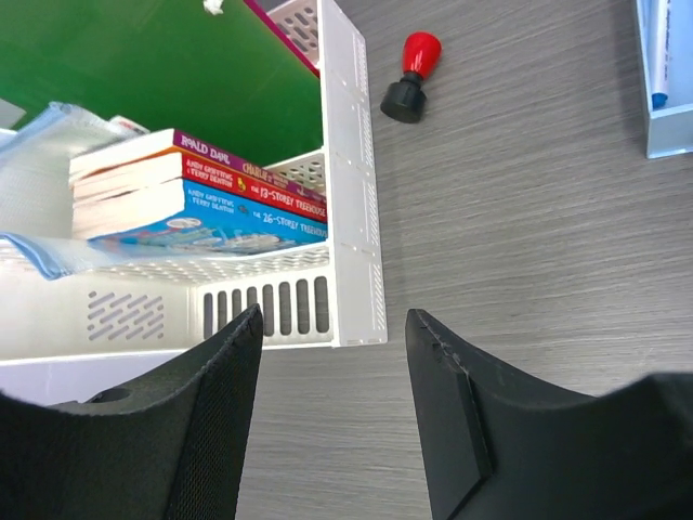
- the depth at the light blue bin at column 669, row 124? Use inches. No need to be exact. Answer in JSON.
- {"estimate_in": 10}
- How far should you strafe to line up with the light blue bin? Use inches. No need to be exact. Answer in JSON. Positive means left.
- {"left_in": -8}
